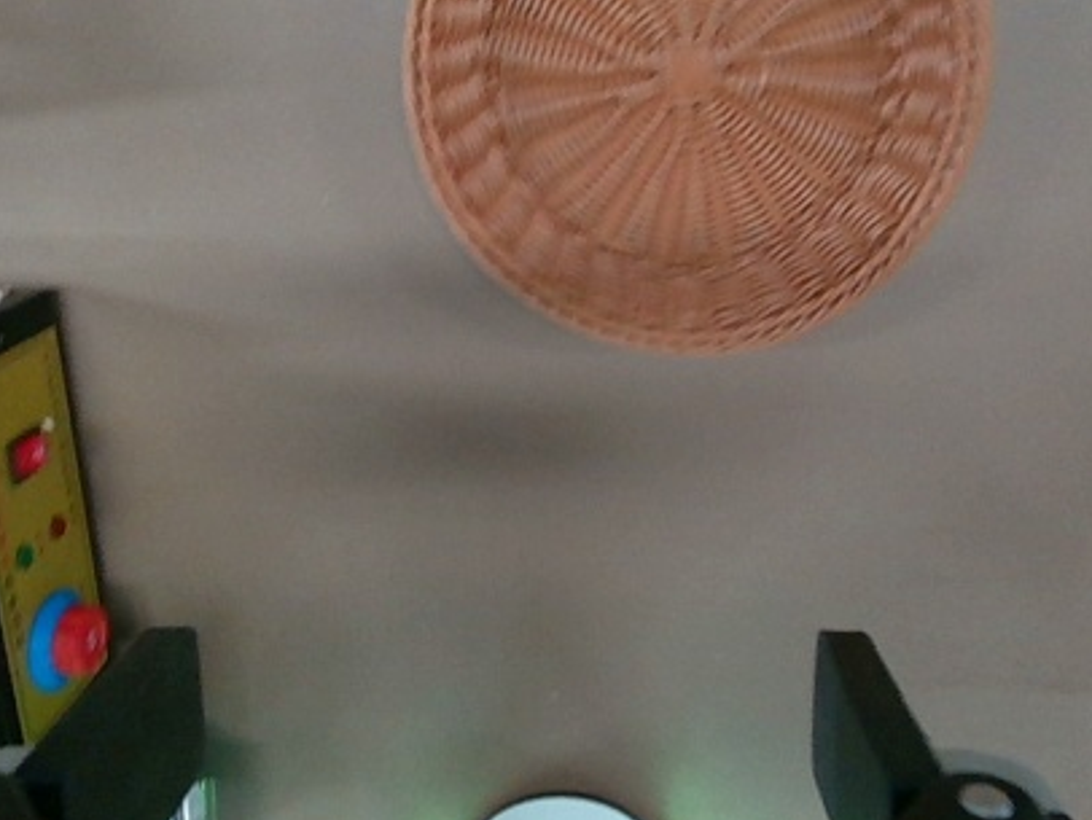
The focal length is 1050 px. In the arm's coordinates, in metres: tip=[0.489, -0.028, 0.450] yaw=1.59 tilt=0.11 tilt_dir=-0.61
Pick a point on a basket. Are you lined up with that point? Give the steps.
Basket: at (695, 55)
Spot straight below the gripper: (617, 207)
Offset right in the image ~ 0.044 m
Offset up in the image ~ 0.083 m
Image right, in the arm's axes = (cos(yaw), sin(yaw)) = (cos(1.59), sin(1.59)) = (-0.019, 1.000)
Image up, in the arm's axes = (-sin(yaw), cos(yaw)) = (-1.000, -0.019)
Move = offset right * image right + offset up * image up = 0.044 * (-0.019, 1.000) + 0.083 * (-1.000, -0.019) = (-0.084, 0.042) m
Goal = tip + move = (0.489, -0.028) + (-0.084, 0.042) = (0.405, 0.014) m
Distance to move = sqrt((-0.084)**2 + 0.042**2) = 0.094 m
Lined up (within 0.02 m)? 0.094 >= 0.02, so no
